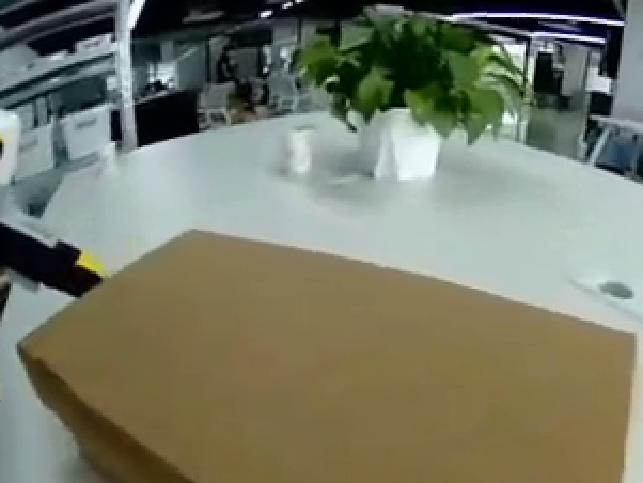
depth of point [330, 9]
Point [330, 9] sits about 663.7 cm away.
Measure the straight-line distance from point [270, 238] to point [330, 9].
I'd say 716.8 cm.
how about point [319, 48], is it farther than 100 cm from the camera
no
Point [270, 238] — depth?
Depth: 54.6 cm.
I want to know how far point [171, 174] is from the camera.
Roughly 100.0 cm.
